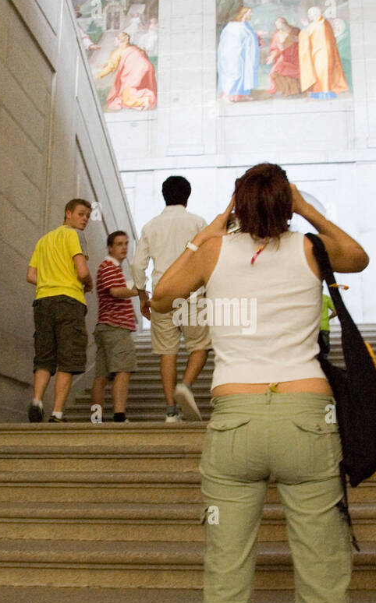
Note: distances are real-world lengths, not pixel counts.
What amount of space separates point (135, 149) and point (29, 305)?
1013 centimetres

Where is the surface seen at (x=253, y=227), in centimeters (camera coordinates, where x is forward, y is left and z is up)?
(212, -17, 20)

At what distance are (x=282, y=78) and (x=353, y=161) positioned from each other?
2272 millimetres

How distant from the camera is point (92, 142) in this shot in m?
8.73

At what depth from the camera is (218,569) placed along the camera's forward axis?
77.6 inches

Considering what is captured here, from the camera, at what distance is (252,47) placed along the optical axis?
16464 millimetres

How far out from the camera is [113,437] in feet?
13.7

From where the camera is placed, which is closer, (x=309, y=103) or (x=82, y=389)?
(x=82, y=389)

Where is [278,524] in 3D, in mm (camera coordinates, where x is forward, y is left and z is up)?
(3223, -370, -919)

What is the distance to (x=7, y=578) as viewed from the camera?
10.1 feet

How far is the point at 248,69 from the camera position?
16408 millimetres

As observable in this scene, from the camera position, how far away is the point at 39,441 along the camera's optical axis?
166 inches

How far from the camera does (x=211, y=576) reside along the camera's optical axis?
199 centimetres

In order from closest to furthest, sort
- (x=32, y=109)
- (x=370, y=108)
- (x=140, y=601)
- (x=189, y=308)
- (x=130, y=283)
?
1. (x=140, y=601)
2. (x=189, y=308)
3. (x=32, y=109)
4. (x=130, y=283)
5. (x=370, y=108)

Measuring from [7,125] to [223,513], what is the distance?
5098 millimetres

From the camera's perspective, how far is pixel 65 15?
322 inches

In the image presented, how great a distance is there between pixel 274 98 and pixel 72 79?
8598 mm

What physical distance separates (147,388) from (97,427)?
7.10 ft

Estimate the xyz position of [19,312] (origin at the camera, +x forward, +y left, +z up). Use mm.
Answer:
(6426, 1340, -94)

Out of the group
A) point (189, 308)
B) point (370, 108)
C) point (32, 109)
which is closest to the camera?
point (189, 308)

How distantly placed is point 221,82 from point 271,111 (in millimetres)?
1237

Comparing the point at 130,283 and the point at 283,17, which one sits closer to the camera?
the point at 130,283

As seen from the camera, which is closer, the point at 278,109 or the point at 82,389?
the point at 82,389
